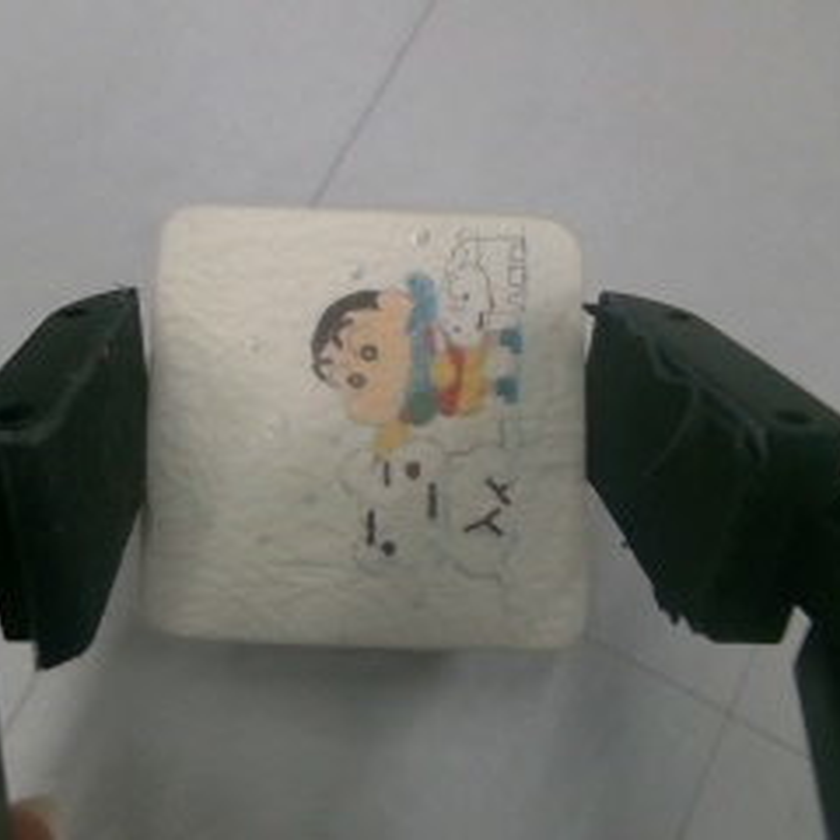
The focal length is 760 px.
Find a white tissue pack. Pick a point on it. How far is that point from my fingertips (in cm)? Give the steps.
Where the fingertips would meet: pixel (348, 387), depth ≈ 10.8 cm
White tissue pack: pixel (369, 428), depth ≈ 9.2 cm
Ahead = object depth − fingertip depth = 9.2 − 10.8 = -1.6 cm
Right of the fingertips ≈ 0.2 cm
Down from the fingertips ≈ 0.6 cm
Distance = √(ahead² + right² + down²) = √((-1.6)² + 0.2² + 0.6²) = 1.7 cm
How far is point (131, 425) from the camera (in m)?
0.093
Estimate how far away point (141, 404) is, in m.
0.097
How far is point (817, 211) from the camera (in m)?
0.127
